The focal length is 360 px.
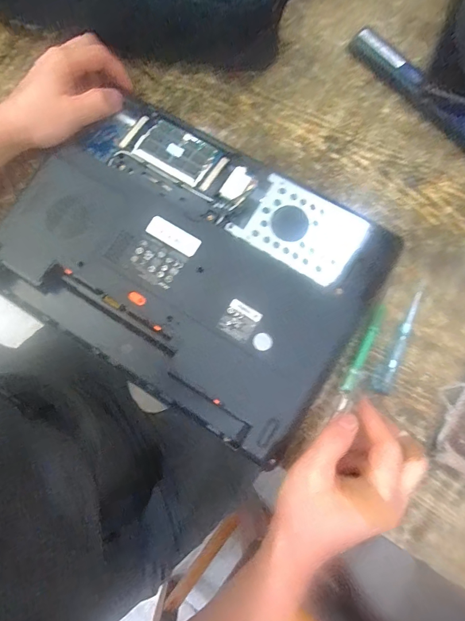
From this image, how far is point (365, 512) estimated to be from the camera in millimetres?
253

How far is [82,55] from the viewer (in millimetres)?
334

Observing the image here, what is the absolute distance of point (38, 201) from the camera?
31.8 centimetres

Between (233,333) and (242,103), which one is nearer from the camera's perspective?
(233,333)

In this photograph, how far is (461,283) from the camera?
0.360 metres

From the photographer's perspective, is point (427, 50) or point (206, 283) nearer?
point (206, 283)

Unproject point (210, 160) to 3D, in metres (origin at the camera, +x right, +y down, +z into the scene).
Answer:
(-0.025, -0.147, 0.361)

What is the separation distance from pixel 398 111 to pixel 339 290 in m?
0.209

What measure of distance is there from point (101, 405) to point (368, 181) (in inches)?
14.25

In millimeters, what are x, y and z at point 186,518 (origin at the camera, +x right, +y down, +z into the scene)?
(-62, 273, 455)

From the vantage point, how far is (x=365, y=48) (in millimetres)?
389

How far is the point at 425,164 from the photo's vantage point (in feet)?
1.249

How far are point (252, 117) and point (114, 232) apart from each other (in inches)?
7.69

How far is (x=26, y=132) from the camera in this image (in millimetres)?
319

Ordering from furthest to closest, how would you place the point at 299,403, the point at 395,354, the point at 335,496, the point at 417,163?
the point at 417,163 > the point at 395,354 > the point at 299,403 > the point at 335,496

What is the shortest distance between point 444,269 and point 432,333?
63 mm

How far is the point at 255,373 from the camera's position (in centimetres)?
30.5

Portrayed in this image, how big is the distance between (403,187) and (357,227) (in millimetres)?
78

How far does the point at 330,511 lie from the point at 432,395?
0.151 meters

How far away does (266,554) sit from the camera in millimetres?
268

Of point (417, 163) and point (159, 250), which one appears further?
point (417, 163)

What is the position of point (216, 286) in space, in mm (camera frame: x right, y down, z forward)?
(-16, -21, 318)

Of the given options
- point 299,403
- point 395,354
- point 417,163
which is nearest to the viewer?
point 299,403
